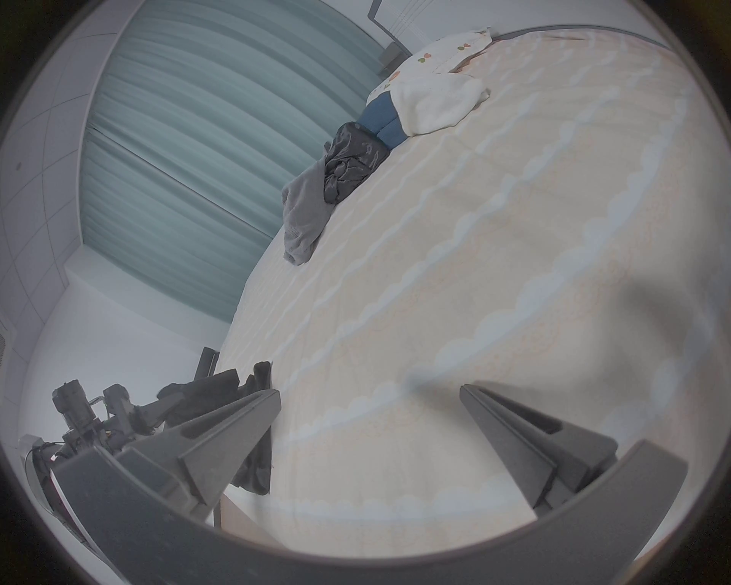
Input: Which sits closer to the camera, point [409, 230] or point [468, 298], in this frame? Tell me briefly.
Output: The closer one is point [468, 298].
Input: Farther one, point [286, 428] or point [237, 144]? Tell me briefly.
Output: Point [237, 144], it's more distant.
Input: distance point [373, 261] and point [285, 162]
Answer in cm. Tell me briefly.
Output: About 152.5 centimetres apart.
Input: Which has the larger distance to the camera, point [373, 261] or point [285, 162]? Tell me briefly.
Output: Point [285, 162], it's more distant.
Input: Distance between point [286, 428] and point [468, 298] please
Answer in cm. Tell me briefly.
Output: I'd say 24.3 centimetres.
